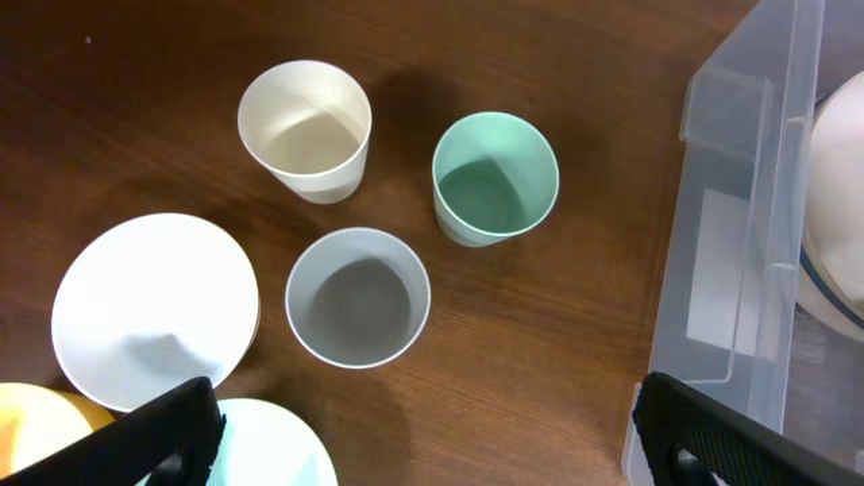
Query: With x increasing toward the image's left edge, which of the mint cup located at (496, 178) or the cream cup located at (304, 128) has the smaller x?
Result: the mint cup
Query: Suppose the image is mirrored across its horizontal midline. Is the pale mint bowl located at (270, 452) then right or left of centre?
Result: left
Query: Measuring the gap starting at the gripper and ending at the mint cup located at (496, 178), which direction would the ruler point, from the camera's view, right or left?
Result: right
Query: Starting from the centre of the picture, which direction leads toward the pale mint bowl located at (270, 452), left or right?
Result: left
